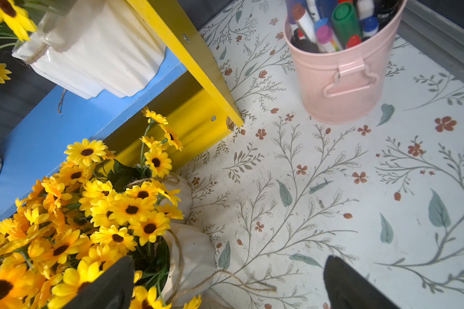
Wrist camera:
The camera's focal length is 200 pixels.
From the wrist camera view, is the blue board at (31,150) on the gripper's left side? Yes
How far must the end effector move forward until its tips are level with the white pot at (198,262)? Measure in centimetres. 9.4 centimetres
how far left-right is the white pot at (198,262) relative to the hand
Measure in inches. Left by 1.6 inches
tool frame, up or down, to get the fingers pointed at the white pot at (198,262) Down
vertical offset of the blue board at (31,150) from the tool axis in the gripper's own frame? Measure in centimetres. Down by 4.8 centimetres
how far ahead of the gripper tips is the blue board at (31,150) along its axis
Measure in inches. 8.9 inches
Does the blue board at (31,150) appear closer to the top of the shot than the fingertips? Yes
